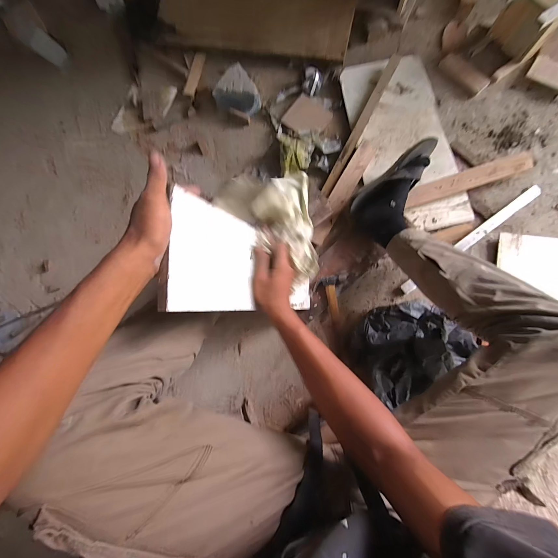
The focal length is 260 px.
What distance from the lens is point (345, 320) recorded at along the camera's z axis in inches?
28.56

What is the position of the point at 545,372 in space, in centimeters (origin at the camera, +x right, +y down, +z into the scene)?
(40.0, 14.0, 38.5)

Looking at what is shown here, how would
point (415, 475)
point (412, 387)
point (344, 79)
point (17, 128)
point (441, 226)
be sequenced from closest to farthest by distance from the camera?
1. point (415, 475)
2. point (412, 387)
3. point (441, 226)
4. point (344, 79)
5. point (17, 128)

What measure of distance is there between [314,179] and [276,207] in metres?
0.407

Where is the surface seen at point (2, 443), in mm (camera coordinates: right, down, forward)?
(-203, 121, 188)

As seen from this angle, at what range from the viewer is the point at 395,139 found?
0.776 m

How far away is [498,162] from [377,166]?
330 millimetres

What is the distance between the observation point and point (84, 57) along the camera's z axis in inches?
37.00

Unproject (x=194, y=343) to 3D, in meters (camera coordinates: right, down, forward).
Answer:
(-0.149, 0.114, 0.453)

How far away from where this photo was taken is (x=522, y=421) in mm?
365

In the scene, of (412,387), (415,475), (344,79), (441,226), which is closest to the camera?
(415,475)

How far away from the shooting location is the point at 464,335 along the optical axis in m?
0.625

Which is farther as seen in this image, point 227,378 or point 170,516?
point 227,378

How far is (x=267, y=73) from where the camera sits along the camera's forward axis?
85.9cm

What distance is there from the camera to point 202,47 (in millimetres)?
873

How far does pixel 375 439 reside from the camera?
32.0 centimetres

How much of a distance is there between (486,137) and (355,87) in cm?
42.0

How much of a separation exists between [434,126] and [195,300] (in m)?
0.871

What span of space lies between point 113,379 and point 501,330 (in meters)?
0.591

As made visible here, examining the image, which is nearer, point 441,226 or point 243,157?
point 441,226

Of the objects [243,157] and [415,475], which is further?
[243,157]

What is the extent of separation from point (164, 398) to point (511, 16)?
4.030 ft

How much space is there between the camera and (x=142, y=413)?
0.957ft
